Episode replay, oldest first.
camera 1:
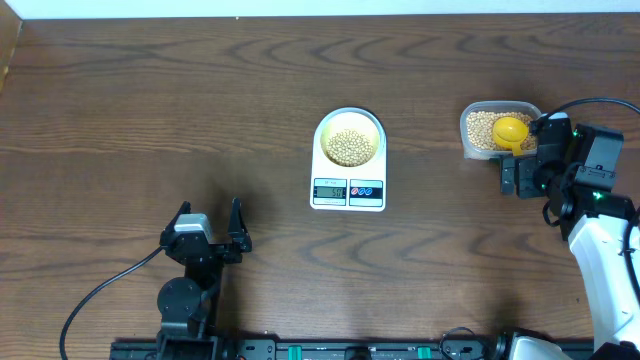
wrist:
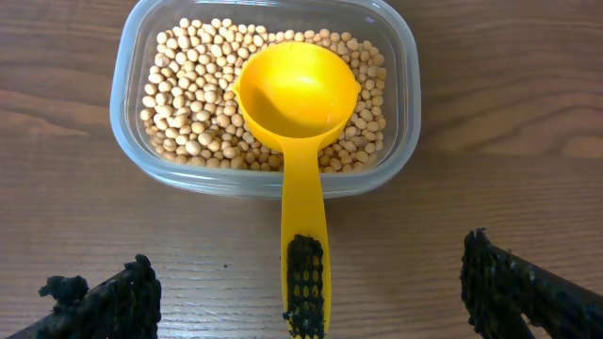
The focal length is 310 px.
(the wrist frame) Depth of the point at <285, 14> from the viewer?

The point at <285, 14> sits about 0.188 m away.

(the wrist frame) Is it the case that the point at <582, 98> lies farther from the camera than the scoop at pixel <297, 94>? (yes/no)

Yes.

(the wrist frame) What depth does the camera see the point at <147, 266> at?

Close to 0.092 m.

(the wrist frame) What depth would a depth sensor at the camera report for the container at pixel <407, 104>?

About 0.165 m.

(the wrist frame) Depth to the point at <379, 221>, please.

0.227 m.

